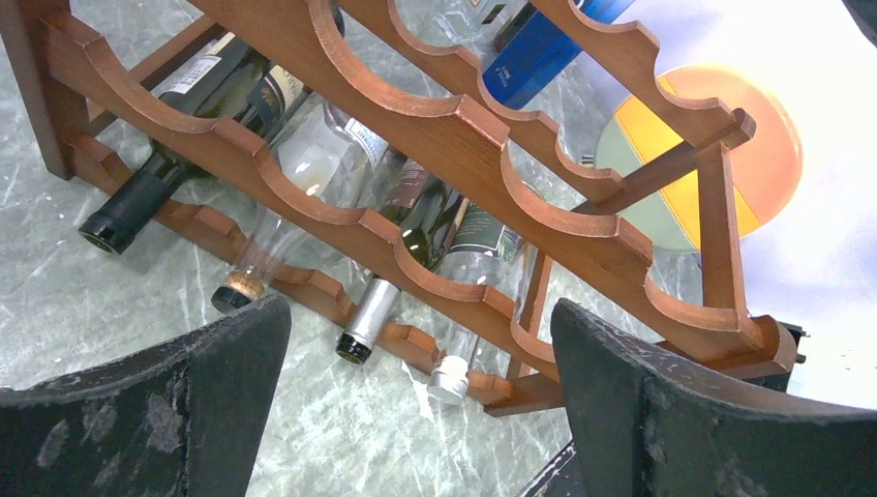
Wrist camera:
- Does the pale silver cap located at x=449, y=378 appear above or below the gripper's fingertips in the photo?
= below
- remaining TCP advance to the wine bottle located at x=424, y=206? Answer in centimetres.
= 20.3
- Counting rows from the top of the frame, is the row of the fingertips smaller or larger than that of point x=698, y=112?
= larger
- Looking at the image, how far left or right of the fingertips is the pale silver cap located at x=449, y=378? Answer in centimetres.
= right: 1.5
